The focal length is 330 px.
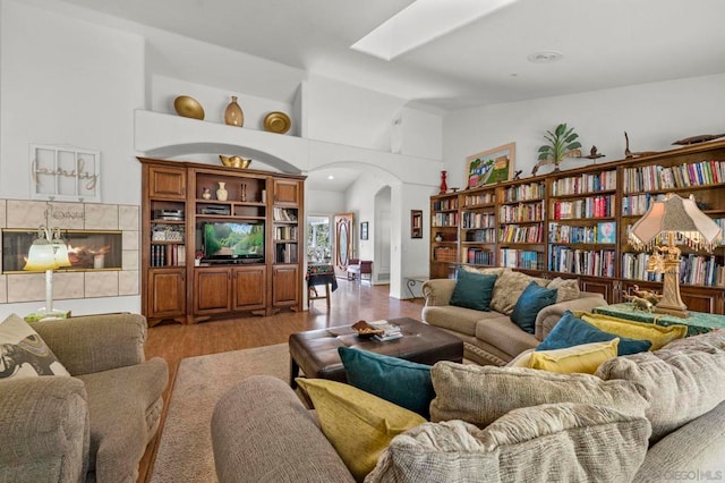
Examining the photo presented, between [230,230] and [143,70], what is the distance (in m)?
2.30

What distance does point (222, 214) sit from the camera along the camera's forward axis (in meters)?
4.80

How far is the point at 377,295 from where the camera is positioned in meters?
6.94

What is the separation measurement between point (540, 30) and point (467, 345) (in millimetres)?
3193

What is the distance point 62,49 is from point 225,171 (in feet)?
7.03

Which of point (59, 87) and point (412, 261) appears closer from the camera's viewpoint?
point (59, 87)

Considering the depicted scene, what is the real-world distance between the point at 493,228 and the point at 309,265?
3.18m

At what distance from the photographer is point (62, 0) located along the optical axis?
348 cm

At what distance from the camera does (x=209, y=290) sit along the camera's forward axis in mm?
4566

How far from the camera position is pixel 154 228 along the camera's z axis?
4.47m

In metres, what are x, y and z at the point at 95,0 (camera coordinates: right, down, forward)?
(-2.81, -2.54, 3.43)

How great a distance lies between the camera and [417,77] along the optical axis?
189 inches

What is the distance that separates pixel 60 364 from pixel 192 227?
3133 mm

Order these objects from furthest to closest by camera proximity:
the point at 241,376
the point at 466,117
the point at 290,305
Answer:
the point at 466,117, the point at 290,305, the point at 241,376

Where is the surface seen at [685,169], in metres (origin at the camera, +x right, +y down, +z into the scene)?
(3.36, -0.75, 3.38)

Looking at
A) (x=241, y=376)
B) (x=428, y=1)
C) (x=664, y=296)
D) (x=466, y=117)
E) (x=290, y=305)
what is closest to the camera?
(x=664, y=296)

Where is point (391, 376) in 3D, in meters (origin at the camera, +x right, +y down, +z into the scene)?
(0.09, 0.40, 0.96)

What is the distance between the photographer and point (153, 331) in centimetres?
411

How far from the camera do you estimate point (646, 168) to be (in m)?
3.68

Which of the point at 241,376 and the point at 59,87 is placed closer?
the point at 241,376

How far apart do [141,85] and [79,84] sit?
24.2 inches

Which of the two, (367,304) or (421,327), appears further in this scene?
(367,304)

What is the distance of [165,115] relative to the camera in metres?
4.30
